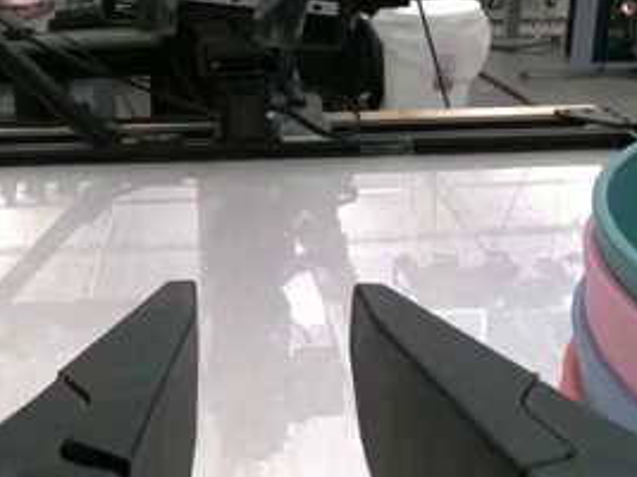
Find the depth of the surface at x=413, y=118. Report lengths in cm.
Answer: 86.7
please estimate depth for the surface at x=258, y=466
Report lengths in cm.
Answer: 38.1
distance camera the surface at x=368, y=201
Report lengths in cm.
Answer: 68.3
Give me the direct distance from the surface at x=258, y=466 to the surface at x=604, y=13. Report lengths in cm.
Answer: 484.5
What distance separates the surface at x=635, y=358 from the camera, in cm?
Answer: 19.3
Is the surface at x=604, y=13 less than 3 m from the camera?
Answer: Nope.
